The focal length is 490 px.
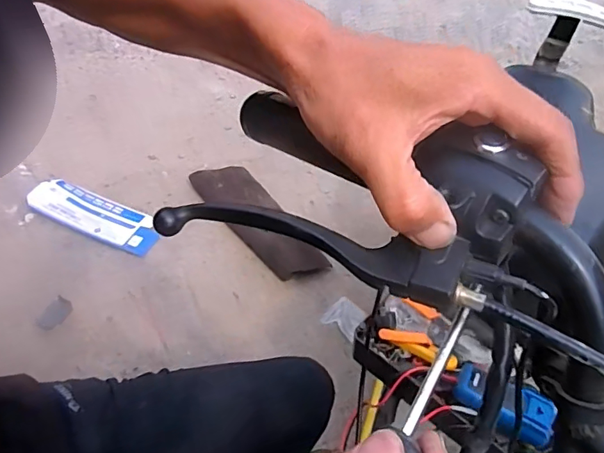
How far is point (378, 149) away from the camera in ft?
0.70

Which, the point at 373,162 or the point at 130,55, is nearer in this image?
the point at 373,162

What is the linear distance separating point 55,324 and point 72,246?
253 millimetres

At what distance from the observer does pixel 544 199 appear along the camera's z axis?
0.23m

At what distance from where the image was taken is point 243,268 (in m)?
1.41

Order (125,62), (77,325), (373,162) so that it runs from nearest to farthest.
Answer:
(373,162)
(77,325)
(125,62)

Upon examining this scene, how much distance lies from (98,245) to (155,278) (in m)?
0.20

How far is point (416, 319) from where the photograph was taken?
2.830ft

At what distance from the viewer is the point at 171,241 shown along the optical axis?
141.6 cm

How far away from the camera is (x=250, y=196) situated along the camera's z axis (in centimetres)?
147.9

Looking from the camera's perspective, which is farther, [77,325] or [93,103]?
[93,103]

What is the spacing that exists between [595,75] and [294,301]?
6.168ft

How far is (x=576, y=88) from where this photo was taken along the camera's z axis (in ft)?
3.30

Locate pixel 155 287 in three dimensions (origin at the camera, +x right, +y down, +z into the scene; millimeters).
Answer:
(-397, 166, 1332)

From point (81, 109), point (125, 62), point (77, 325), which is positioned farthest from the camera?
point (125, 62)

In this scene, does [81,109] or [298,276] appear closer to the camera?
[298,276]

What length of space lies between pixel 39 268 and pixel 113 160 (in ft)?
1.49

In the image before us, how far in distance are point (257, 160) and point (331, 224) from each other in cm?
35.9

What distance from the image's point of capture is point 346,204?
5.209ft

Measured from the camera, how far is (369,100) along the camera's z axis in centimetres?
21.9

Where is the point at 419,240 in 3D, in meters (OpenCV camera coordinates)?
(0.054, 0.006, 0.222)

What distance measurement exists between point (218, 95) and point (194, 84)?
12.5 centimetres

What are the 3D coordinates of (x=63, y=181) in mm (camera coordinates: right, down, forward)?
(-723, -137, 1492)
